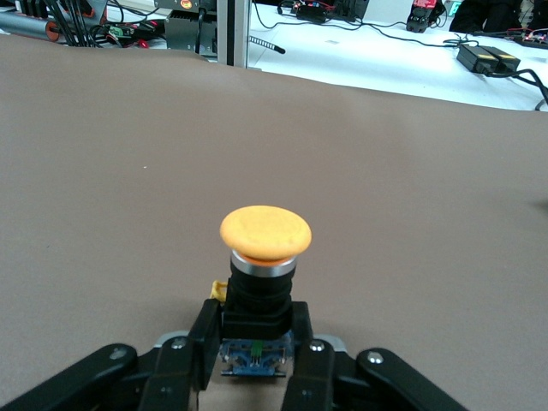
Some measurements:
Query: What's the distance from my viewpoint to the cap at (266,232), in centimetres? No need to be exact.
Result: ~14 centimetres
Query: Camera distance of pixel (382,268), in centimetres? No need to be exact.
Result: ~23 centimetres
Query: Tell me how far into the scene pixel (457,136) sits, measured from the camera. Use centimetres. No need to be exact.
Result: ~41 centimetres
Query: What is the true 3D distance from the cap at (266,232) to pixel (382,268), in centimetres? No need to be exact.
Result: ~13 centimetres
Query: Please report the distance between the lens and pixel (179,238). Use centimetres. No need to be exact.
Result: ~23 centimetres
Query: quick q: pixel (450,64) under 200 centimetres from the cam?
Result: yes
